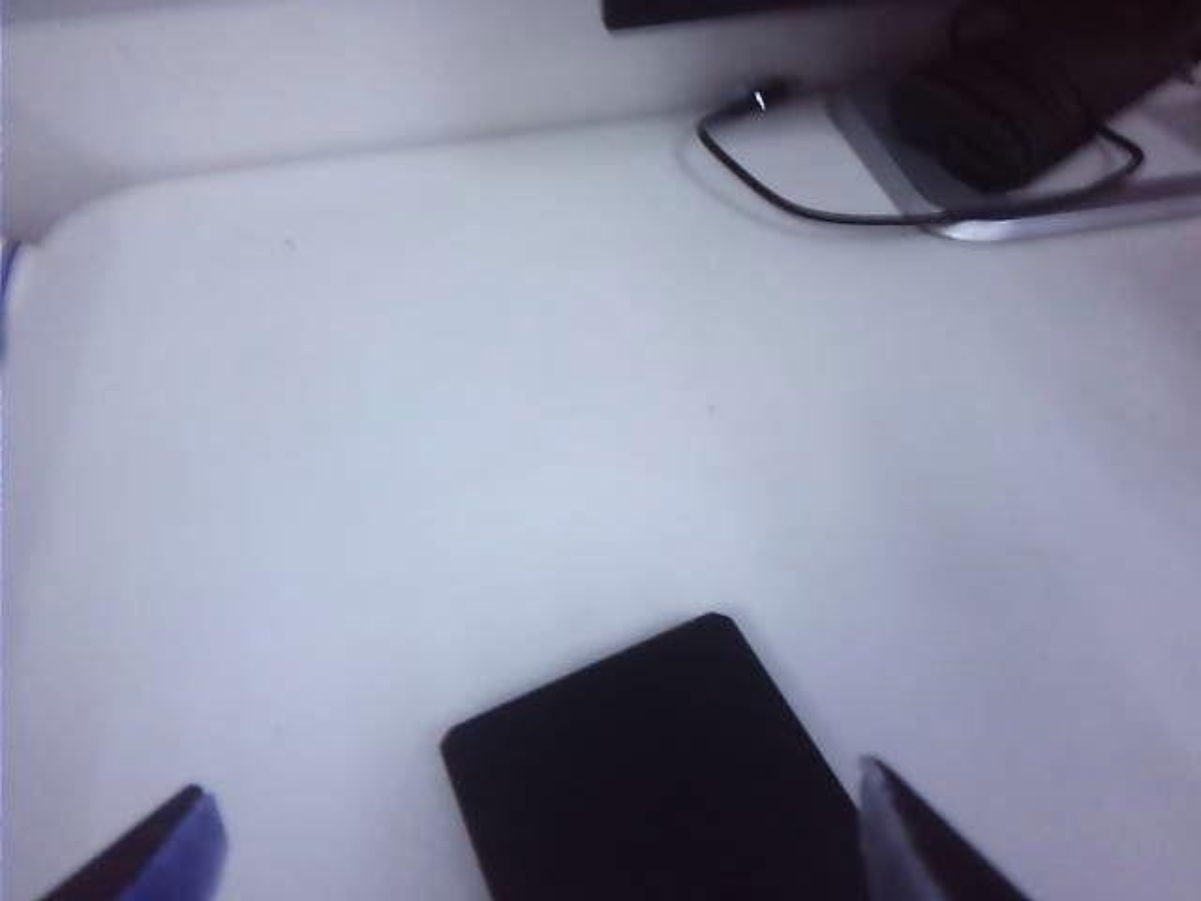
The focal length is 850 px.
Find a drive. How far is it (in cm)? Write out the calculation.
Position in the image: (648, 781)
Endpoints: (479, 866), (815, 747)
Apparent span = sqrt((815 - 479)^2 + (866 - 747)^2) = 356 px
Actual span ≈ 8.2 cm
Depth = focal length * actual span / apparent span = 850 * 8.2 / 356 = 19.6 cm
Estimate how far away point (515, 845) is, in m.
0.19
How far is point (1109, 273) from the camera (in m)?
0.34
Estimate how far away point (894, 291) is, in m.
0.33
